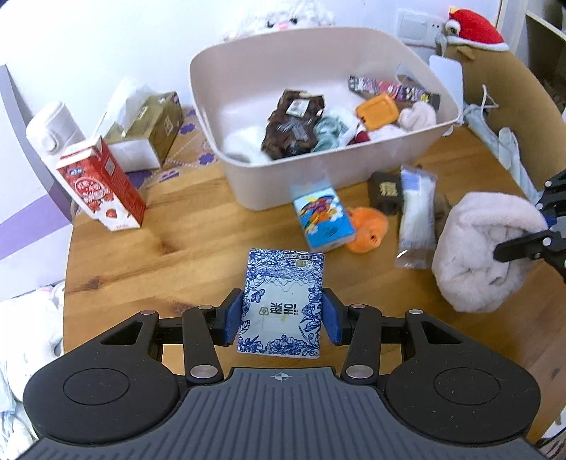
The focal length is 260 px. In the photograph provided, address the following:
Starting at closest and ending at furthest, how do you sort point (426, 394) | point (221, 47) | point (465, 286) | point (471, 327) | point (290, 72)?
point (426, 394)
point (465, 286)
point (471, 327)
point (221, 47)
point (290, 72)

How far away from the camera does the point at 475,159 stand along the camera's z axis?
34.8 cm

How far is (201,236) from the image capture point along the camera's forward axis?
0.297 m

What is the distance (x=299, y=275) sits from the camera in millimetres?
134

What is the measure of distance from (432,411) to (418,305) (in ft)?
0.742

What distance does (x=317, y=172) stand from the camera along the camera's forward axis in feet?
0.781

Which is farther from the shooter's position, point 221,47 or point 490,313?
point 221,47

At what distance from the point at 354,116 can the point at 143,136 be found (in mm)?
282

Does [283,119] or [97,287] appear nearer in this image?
[283,119]

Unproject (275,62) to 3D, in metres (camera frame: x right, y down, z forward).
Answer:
(-0.006, -0.234, 0.310)

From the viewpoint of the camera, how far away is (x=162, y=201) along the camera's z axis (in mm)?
330

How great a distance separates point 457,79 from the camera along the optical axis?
1.012 ft

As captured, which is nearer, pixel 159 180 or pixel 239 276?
pixel 239 276

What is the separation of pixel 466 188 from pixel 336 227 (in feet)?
0.753

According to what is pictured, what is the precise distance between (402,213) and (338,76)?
24.2 centimetres

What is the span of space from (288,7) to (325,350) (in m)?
0.416

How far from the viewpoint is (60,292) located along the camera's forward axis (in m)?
0.506

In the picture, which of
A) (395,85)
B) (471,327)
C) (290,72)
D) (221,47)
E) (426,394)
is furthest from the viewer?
(290,72)

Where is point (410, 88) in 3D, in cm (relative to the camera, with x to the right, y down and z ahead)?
(17.1, -19.0, 28.1)

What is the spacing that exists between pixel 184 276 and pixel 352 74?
38.6cm

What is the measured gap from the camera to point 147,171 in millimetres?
364

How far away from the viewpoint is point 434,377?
0.052 metres

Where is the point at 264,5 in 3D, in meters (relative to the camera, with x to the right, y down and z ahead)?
(-0.022, -0.310, 0.260)
